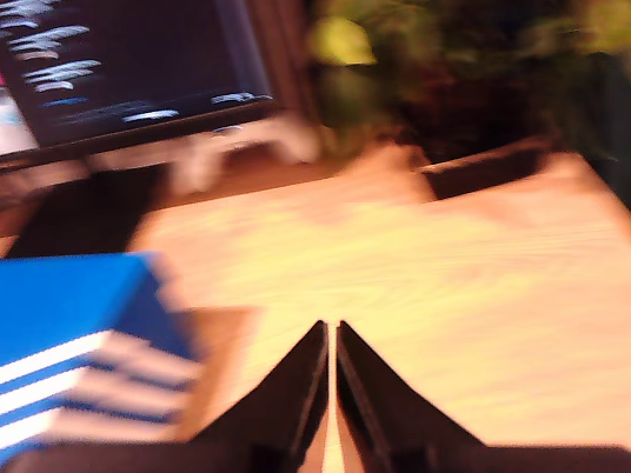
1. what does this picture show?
a blurry view of a wooden table with a blue and white striped box on the left, a dark screen behind it and some greenery at the back.
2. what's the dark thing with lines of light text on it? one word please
screen
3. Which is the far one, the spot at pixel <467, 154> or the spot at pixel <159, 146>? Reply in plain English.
The spot at pixel <159, 146>.
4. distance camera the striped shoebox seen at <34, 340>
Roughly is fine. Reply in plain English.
0.33 m or so.
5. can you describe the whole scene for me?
a gripper with dark fingers is pointing out over a light wooden tabletop, most of which is clear. on the left there's a blue box with white stripes, and behind it a dark screen showing lines of text. leafy plants and a dark object sit toward the back, and the whole shot is quite blurry.
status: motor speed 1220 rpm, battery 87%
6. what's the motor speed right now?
1220 rpm
